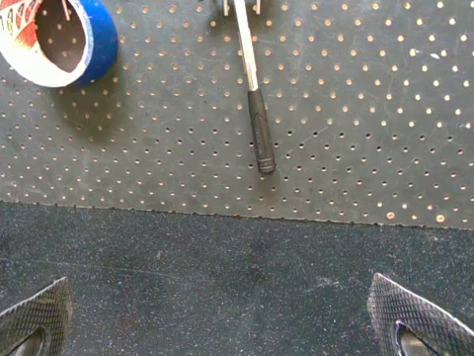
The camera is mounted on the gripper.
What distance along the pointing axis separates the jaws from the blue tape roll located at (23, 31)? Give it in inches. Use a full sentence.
The axial distance from the jaws to the blue tape roll located at (23, 31) is 9.7 inches.
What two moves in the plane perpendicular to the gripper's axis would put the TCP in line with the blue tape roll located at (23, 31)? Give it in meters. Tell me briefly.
Move 0.186 meters left and 0.055 meters up.
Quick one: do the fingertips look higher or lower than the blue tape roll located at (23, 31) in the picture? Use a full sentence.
The fingertips are lower in the picture.
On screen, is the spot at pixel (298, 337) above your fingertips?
No.
